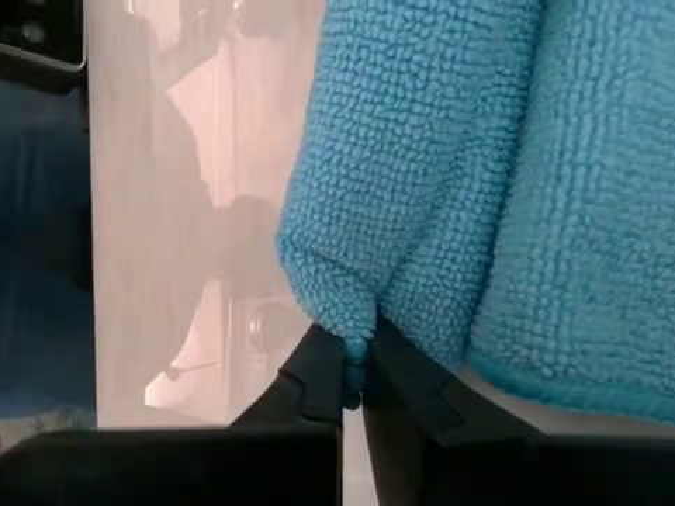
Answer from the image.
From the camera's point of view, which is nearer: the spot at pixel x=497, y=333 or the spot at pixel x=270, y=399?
Looking at the spot at pixel x=497, y=333 and the spot at pixel x=270, y=399, what sits nearer the lens is the spot at pixel x=270, y=399.

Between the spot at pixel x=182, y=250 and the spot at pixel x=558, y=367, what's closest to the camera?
Weighing the spot at pixel x=182, y=250 against the spot at pixel x=558, y=367 for camera distance, the nearer is the spot at pixel x=558, y=367.

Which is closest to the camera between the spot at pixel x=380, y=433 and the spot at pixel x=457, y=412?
Between the spot at pixel x=457, y=412 and the spot at pixel x=380, y=433, the nearer to the camera turns out to be the spot at pixel x=457, y=412.

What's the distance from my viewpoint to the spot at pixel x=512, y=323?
Seen from the camera, the spot at pixel x=512, y=323 lies at a depth of 9.6 centimetres.

